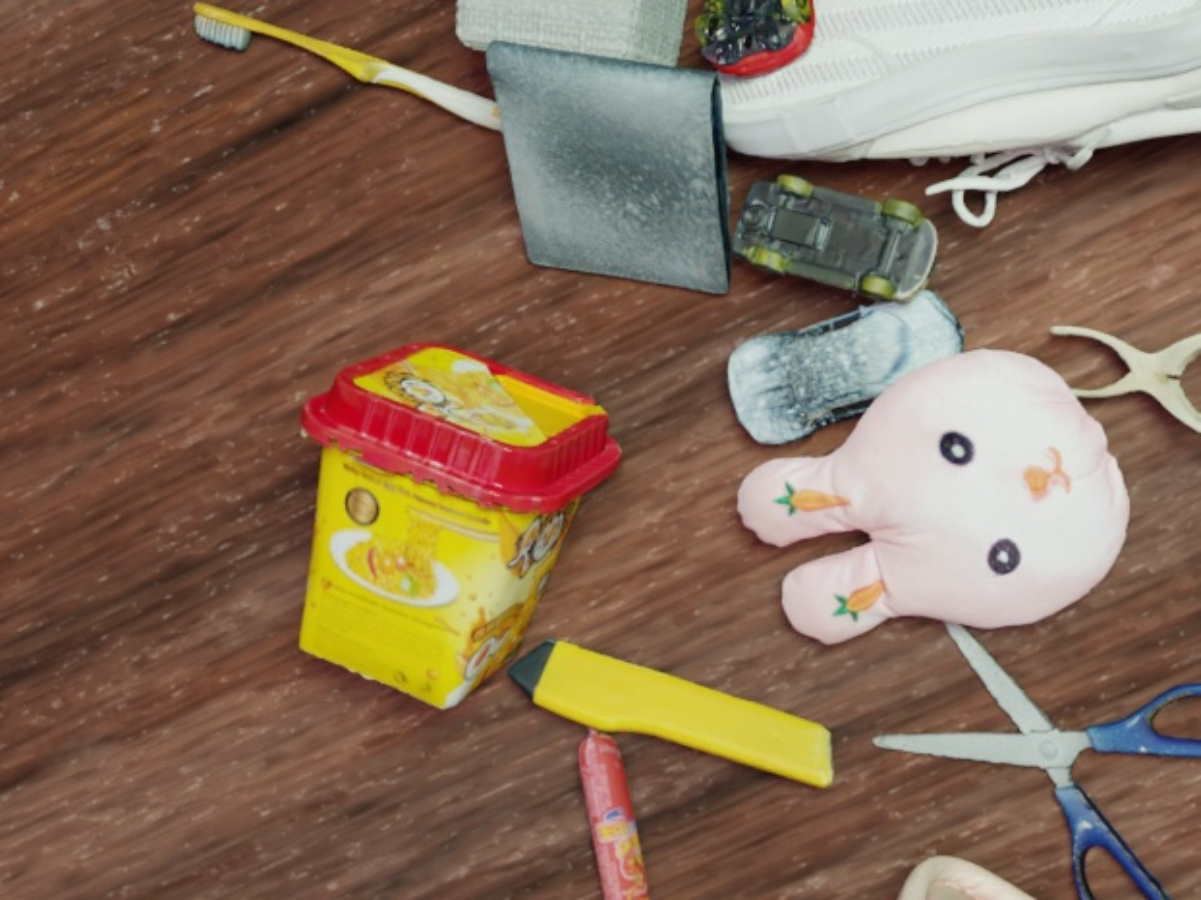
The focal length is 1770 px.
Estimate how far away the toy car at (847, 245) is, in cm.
75.6
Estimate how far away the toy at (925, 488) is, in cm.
74.6
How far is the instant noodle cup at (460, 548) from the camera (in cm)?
76.0
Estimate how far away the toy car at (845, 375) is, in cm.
76.6
